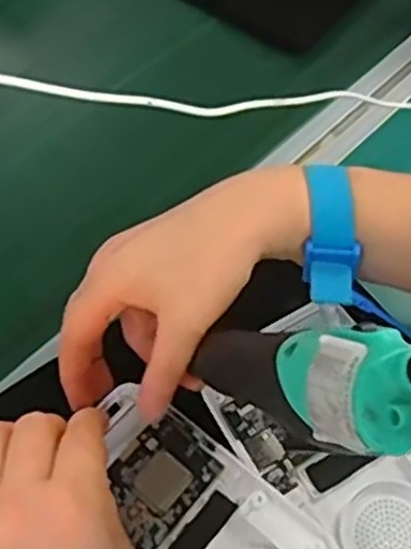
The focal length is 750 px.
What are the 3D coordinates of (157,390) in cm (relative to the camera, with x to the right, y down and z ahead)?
(-2.3, 5.7, 38.1)

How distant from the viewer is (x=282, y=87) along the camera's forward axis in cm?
59.6

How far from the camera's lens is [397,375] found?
9.47 inches

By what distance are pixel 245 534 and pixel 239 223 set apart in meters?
0.153

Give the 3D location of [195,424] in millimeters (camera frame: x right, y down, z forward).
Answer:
(-4, 78, 403)

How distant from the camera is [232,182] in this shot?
361mm

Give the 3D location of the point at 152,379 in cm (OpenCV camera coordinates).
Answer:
(-2.5, 5.1, 38.2)

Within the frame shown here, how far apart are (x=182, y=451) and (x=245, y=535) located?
54mm

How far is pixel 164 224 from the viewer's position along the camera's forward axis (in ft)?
1.196

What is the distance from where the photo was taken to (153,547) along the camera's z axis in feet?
1.245

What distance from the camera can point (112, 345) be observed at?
424 millimetres

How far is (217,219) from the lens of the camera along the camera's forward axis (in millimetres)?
360

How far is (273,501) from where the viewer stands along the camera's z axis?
37.7 cm

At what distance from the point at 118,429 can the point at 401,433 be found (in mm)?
204

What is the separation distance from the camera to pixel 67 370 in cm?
39.6

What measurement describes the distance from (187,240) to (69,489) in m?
0.122
